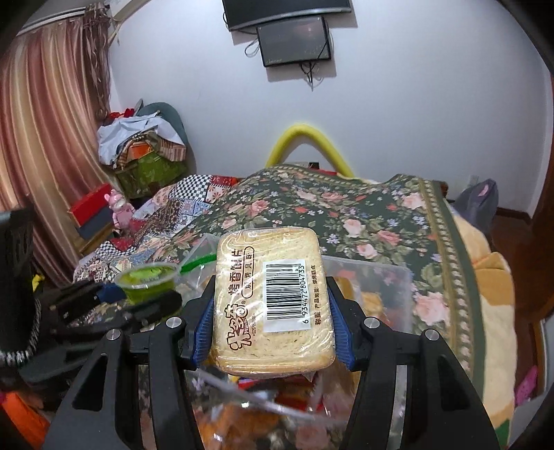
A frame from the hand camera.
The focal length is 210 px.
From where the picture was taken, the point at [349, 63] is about 34.1 in away.
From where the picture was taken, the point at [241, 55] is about 39.3 in away.
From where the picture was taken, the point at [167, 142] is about 51.4 in away.
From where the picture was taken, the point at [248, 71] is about 41.9 in away.
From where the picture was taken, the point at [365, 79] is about 35.4 in away.
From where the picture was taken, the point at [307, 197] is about 19.7 in away.
